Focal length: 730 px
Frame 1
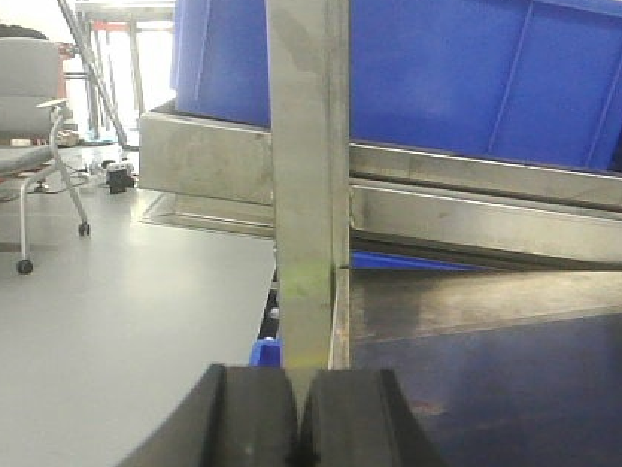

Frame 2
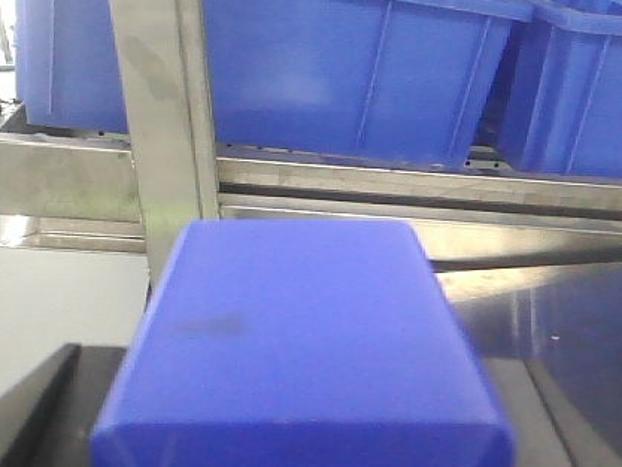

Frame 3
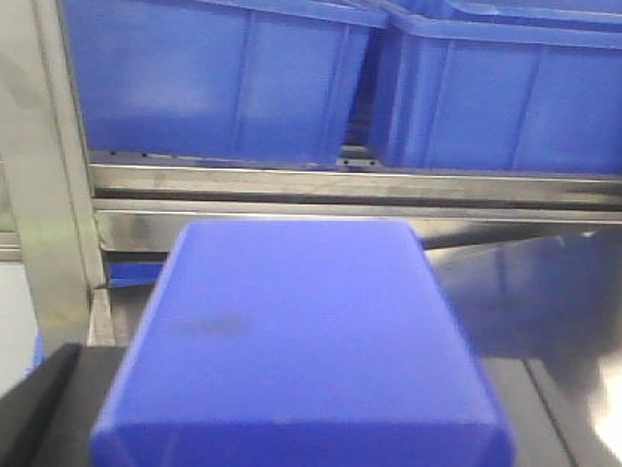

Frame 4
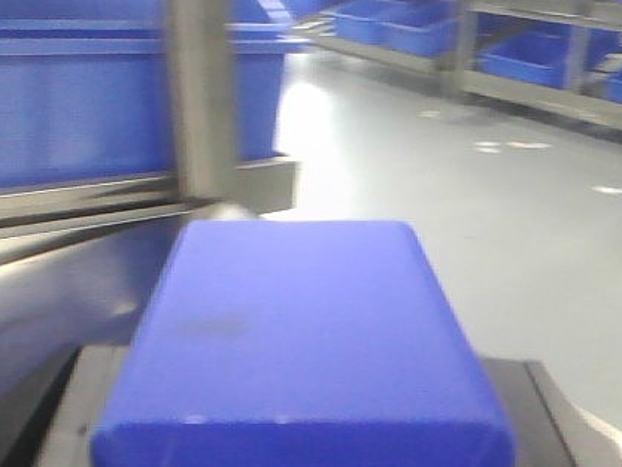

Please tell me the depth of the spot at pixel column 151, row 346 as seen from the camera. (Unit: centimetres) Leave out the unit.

8.5

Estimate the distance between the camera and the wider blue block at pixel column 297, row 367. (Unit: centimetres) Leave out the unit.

8.2

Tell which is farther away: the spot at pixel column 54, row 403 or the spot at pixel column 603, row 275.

spot at pixel column 603, row 275

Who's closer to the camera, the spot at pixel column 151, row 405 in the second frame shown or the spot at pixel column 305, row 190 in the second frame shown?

spot at pixel column 151, row 405 in the second frame shown

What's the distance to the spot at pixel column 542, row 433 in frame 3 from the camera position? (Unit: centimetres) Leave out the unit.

9.3

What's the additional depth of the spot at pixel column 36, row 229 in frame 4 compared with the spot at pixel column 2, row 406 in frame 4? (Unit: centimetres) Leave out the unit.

64.1

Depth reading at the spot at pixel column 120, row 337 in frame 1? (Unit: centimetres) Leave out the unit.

202.4

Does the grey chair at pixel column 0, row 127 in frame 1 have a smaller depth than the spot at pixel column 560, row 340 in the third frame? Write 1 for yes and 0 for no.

0

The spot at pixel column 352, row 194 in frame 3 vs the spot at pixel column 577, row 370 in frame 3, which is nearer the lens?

spot at pixel column 577, row 370 in frame 3

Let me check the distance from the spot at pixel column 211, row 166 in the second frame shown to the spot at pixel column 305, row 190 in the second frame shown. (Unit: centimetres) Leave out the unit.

10.2

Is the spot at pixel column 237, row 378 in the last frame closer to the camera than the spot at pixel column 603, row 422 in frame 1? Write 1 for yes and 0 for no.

1

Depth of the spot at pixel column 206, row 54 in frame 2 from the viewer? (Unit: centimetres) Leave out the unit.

56.3

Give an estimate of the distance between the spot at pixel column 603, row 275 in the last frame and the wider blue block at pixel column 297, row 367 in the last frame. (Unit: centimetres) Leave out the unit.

235.9

